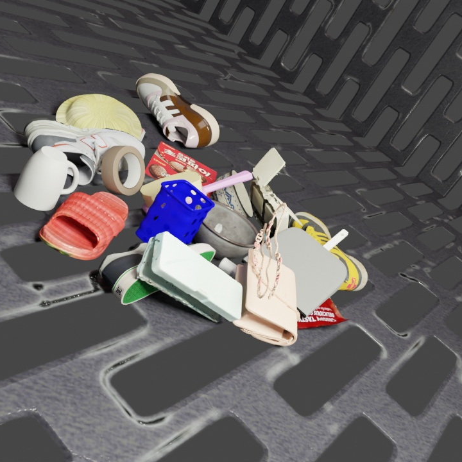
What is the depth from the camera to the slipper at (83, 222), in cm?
98.1
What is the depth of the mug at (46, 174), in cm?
98.2
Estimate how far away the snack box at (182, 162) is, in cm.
135.3
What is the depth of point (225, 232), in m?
1.12
